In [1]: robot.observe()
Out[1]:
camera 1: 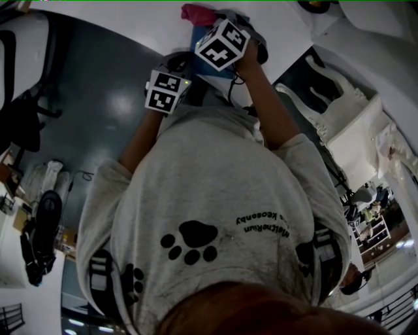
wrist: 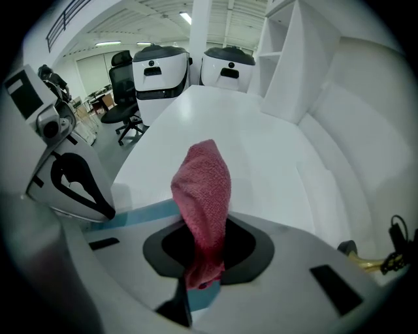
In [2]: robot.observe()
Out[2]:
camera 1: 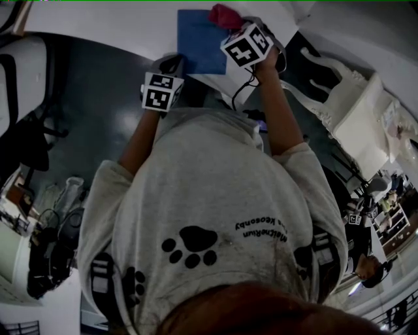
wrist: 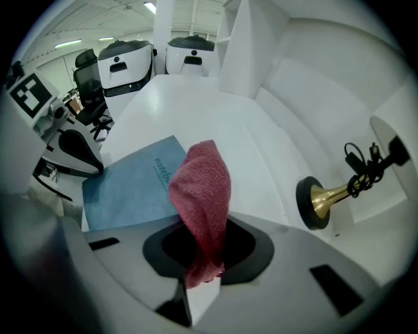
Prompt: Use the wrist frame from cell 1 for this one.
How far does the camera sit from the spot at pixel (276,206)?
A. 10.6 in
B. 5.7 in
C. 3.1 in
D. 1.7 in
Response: B. 5.7 in

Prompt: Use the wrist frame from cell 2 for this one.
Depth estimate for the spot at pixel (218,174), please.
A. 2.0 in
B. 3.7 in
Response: B. 3.7 in

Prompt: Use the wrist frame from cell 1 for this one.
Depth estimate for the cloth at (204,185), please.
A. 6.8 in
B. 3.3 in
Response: B. 3.3 in

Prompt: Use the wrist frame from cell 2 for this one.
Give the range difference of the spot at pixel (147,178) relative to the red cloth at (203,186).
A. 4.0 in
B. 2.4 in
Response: B. 2.4 in

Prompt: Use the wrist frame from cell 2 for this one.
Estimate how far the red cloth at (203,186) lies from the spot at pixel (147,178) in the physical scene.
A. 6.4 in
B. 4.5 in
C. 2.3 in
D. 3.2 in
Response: B. 4.5 in

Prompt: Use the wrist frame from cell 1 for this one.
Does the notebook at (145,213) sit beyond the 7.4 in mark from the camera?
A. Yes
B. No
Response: B. No

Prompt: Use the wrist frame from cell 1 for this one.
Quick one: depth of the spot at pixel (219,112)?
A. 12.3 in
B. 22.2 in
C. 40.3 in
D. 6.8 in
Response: A. 12.3 in

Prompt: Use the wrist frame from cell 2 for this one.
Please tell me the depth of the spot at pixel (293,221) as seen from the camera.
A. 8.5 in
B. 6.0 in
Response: B. 6.0 in

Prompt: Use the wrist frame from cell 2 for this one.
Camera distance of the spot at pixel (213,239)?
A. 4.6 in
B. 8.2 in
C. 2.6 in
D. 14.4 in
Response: C. 2.6 in

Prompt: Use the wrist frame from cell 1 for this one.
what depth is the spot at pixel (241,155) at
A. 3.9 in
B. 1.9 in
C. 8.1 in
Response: C. 8.1 in

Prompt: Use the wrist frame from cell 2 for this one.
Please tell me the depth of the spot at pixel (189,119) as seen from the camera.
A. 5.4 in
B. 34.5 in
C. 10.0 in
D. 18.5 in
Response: C. 10.0 in

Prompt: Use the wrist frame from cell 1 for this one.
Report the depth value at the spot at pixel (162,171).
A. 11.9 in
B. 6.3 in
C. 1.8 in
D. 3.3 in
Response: B. 6.3 in

